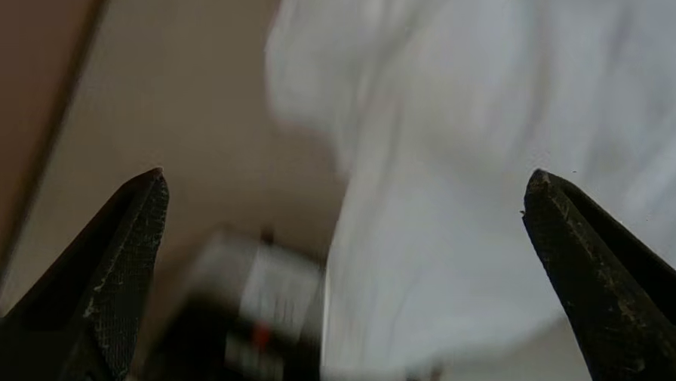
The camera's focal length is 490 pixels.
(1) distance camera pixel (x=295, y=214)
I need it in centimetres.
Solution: 98.7
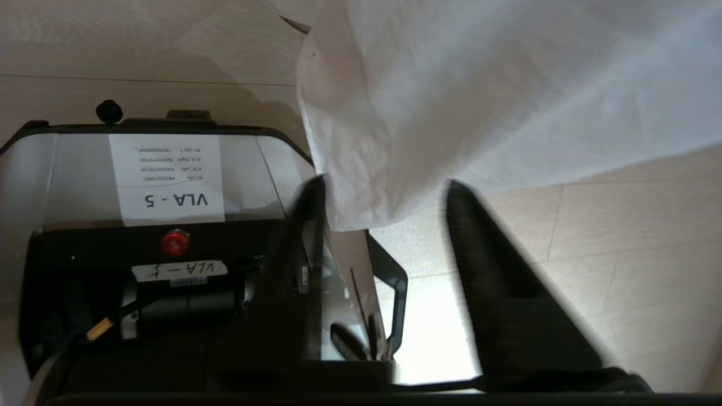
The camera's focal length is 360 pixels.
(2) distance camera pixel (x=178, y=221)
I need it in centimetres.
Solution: 40.5
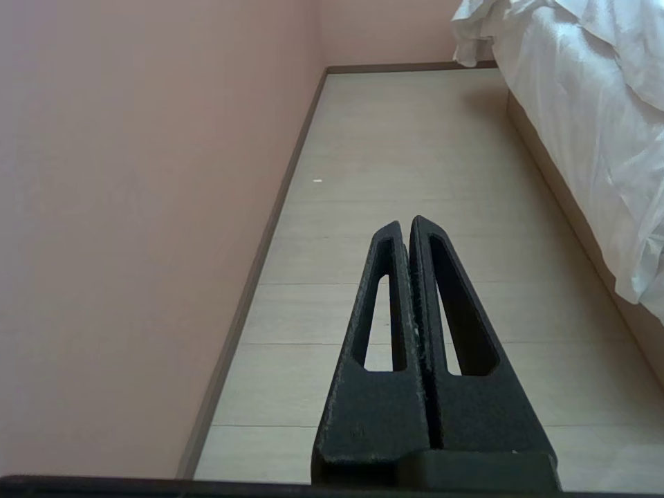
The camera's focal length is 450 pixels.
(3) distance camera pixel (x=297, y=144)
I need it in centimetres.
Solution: 168.3
